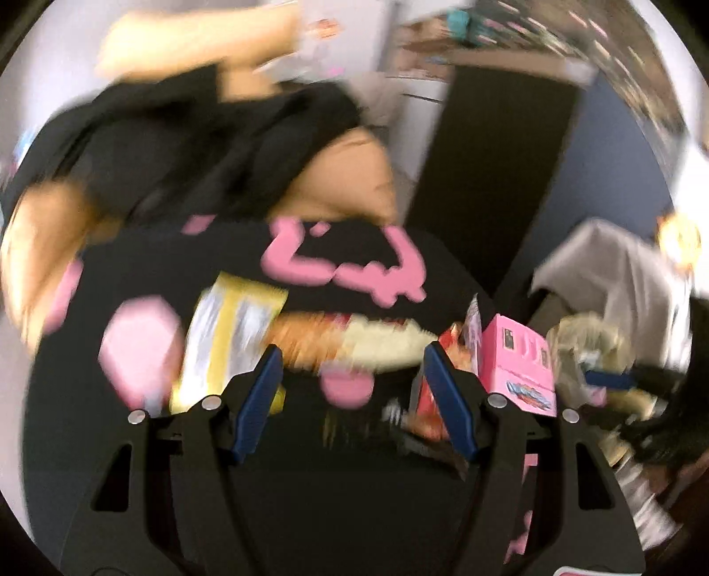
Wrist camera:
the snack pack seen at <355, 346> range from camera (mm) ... 197
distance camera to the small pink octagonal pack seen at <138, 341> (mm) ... 138
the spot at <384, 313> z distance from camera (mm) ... 272
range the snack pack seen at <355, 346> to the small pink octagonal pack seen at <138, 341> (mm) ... 157
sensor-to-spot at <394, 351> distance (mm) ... 204
